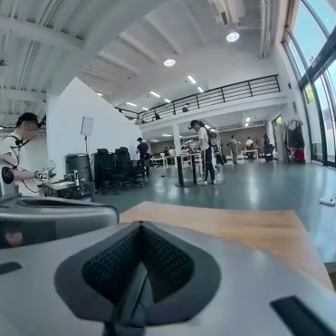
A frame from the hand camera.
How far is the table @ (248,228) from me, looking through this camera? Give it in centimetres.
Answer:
The depth is 61.7 centimetres.
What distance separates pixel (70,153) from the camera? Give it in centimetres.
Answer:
Somewhere near 273.4 centimetres.
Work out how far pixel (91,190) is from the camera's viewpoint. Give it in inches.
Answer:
It's about 65.3 inches away.
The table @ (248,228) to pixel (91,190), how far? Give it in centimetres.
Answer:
Estimated: 175.9 centimetres.
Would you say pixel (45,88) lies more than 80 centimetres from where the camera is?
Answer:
yep
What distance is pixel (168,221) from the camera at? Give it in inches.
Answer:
Pixel (168,221) sits about 31.3 inches away.
